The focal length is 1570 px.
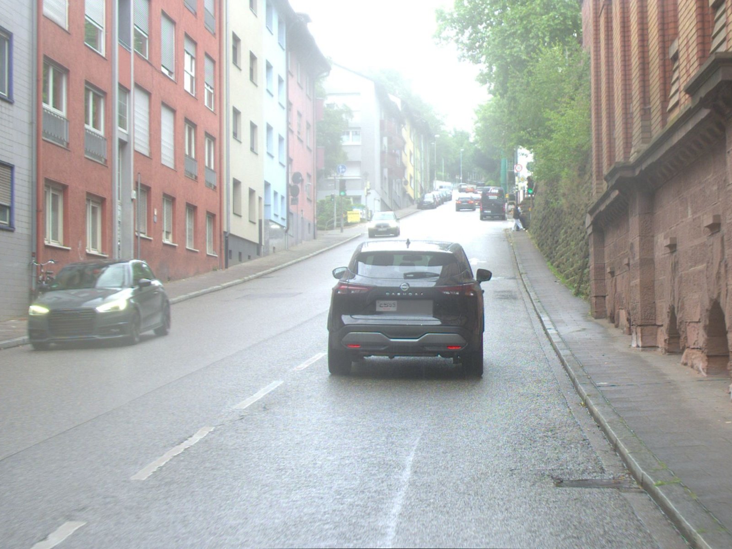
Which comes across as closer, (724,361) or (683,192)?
(724,361)

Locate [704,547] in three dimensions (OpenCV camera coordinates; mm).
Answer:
(1731, 1387, 8002)

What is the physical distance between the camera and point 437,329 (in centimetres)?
1731

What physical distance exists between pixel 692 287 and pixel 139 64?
1039 inches

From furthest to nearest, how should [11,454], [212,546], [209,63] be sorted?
1. [209,63]
2. [11,454]
3. [212,546]

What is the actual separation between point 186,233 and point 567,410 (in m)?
35.1

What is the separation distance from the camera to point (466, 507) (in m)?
9.46

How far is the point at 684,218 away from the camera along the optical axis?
19.3 m

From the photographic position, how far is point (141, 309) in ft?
82.0

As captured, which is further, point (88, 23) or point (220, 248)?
point (220, 248)

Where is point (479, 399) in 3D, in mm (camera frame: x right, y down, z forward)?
(1157, 1265, 15940)

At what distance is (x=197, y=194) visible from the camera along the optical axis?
50277mm

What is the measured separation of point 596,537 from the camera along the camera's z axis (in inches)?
336

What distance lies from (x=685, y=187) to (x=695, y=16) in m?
2.27

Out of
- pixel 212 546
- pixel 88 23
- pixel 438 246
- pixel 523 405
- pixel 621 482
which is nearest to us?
pixel 212 546

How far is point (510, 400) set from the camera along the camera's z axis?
16.4m

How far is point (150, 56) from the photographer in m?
43.8

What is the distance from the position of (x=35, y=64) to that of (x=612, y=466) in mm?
24248

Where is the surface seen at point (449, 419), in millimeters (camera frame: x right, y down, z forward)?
(765, 1316, 14360)

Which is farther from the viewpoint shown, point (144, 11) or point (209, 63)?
point (209, 63)

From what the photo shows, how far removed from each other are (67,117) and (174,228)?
37.6 ft

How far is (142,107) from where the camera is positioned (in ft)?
140

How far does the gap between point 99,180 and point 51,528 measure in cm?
3041
